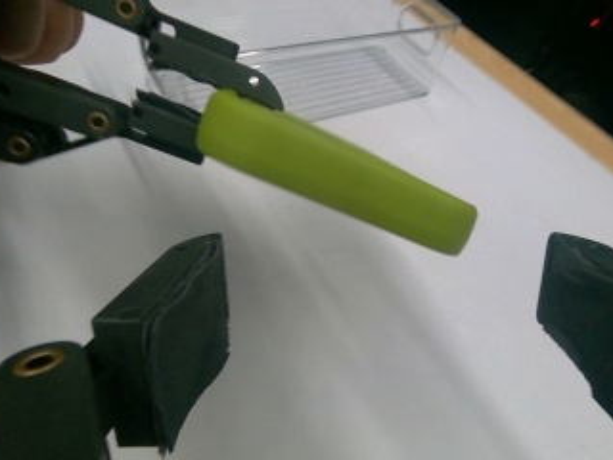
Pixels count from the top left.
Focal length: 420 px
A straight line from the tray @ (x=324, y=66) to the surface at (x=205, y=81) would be twelve inches long.
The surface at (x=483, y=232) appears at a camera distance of twelve inches.
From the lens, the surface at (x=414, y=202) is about four inches away.
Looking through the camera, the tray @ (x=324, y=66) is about sixteen inches away.
